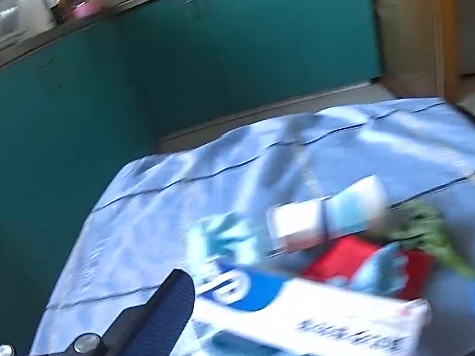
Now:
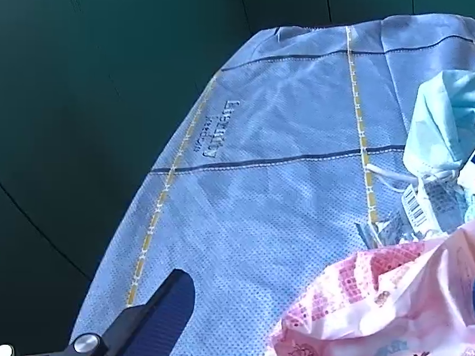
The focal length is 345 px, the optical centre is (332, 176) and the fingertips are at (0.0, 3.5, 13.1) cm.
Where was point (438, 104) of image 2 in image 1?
[198, 248]
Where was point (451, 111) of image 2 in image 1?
[210, 251]
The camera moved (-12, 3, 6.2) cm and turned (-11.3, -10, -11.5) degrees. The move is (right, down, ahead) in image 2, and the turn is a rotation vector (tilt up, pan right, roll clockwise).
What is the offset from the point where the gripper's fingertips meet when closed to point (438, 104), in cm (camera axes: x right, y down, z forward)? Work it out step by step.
In image 1: (198, 248)
Lens distortion: too large to triangulate
Depth ≈ 19.2 cm
Right of the camera ≈ 6.2 cm
Down from the camera ≈ -4.2 cm
Offset = (right, down, depth) - fingertips = (6.2, -4.2, 19.2) - (0.0, 3.5, 13.1) = (6.2, -7.7, 6.1) cm
Between the fingers? no
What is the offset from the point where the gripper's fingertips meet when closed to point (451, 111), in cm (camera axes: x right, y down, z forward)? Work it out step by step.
In image 1: (210, 251)
Lens distortion: too large to triangulate
Depth ≈ 19.2 cm
Right of the camera ≈ 7.0 cm
Down from the camera ≈ -3.8 cm
Offset = (right, down, depth) - fingertips = (7.0, -3.8, 19.2) - (0.0, 3.5, 13.1) = (7.0, -7.3, 6.1) cm
Between the fingers? no
